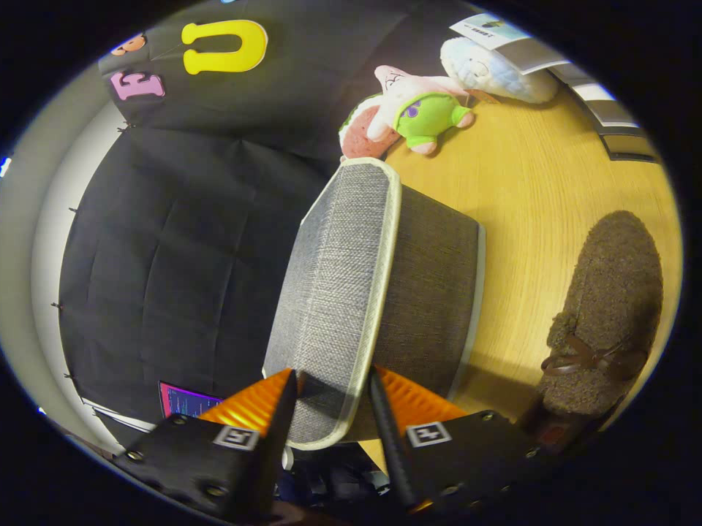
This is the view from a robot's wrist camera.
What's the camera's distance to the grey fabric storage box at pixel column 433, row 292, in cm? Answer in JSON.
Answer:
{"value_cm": 16.5}
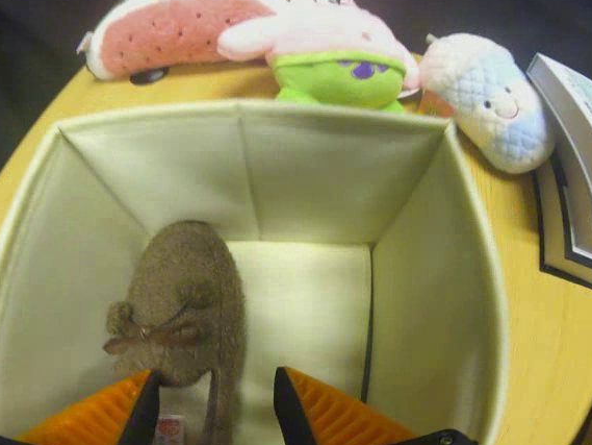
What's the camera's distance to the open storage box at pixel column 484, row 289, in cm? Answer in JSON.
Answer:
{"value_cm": 10.5}
